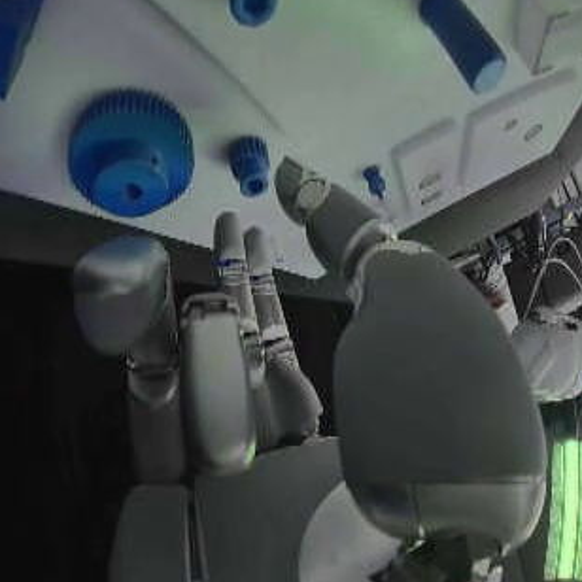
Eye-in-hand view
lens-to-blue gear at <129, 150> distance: 9 centimeters
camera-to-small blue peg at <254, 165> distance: 13 centimeters
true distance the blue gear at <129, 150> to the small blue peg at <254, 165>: 6 centimeters
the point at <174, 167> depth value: 11 centimeters
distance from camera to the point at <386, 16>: 8 centimeters
